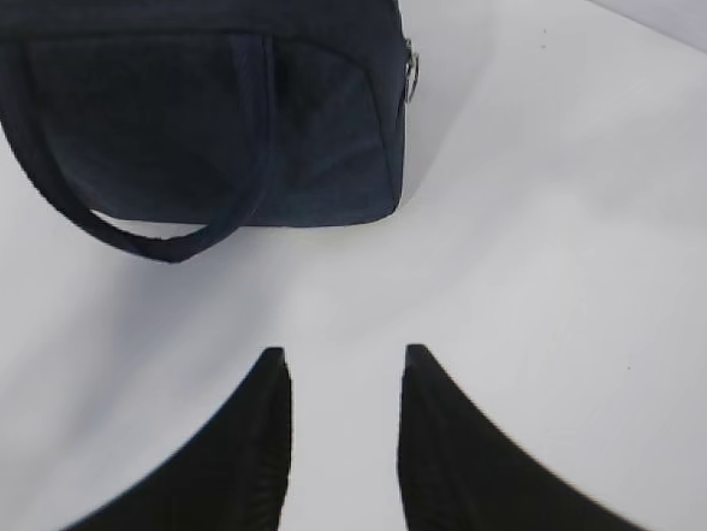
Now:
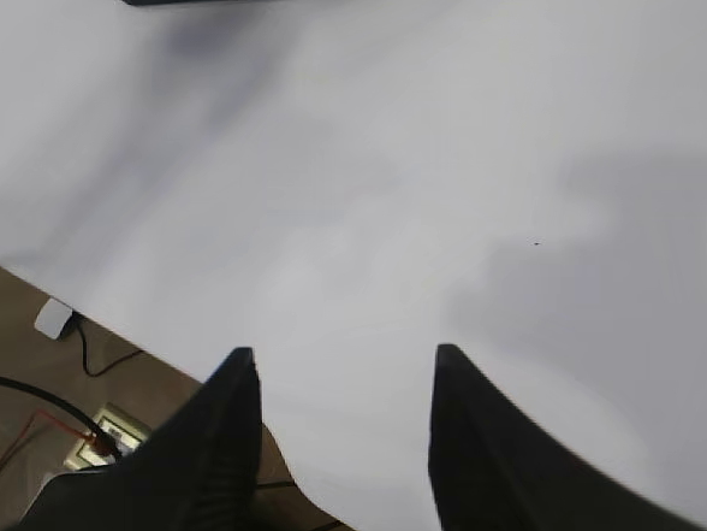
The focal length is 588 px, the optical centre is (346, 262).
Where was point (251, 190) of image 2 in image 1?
hidden
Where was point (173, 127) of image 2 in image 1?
[151, 384]
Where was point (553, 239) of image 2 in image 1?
out of view
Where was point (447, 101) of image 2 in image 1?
hidden
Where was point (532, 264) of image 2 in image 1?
out of view
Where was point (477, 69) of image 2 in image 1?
[501, 360]
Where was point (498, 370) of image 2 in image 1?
out of view
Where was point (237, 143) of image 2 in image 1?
hidden
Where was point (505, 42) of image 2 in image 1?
[539, 326]
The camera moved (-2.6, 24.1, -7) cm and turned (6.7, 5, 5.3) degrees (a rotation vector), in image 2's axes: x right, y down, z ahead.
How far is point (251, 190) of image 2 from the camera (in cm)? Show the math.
Match in image 1: hidden, so can't triangulate
Depth ≈ 41.2 cm
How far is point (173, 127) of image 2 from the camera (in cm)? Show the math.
Match in image 1: (151, 384)
Lens distortion: small
With the camera's turn undone = (151, 384) rotated by (-6.7, -5, -5.3) degrees = (101, 485)
Parallax in y = 485 - 127 = 358 px
Pixels from centre = 485 - 262 = 223 px
Depth = (focal length * move down - pixels from centre * move ahead) / parallax = (588 * 24.1 - 223 * (-7)) / 358 = (14170.8 - (-1561)) / 358 = 15731.8 / 358 = 43.9 cm
